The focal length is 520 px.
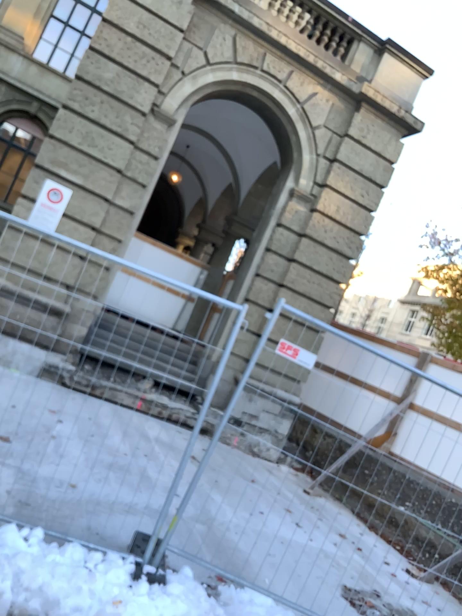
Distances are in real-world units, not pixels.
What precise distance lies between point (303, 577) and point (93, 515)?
1.71m

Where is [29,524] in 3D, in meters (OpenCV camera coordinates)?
(-1.47, 1.63, 3.79)

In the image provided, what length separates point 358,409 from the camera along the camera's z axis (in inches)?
140

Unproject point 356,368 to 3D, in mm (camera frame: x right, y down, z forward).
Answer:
(862, 457, 3555)

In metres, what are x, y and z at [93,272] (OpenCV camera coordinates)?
(-0.88, -0.19, 3.34)

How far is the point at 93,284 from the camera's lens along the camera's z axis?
11.0 ft

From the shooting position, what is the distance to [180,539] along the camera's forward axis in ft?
13.8

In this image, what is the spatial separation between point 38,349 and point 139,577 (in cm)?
159

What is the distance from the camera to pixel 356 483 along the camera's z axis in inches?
139

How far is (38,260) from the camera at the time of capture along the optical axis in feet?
10.8

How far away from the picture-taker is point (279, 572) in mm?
4168

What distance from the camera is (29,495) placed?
401cm

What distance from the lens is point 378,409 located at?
3527 millimetres

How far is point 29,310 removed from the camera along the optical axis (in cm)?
331
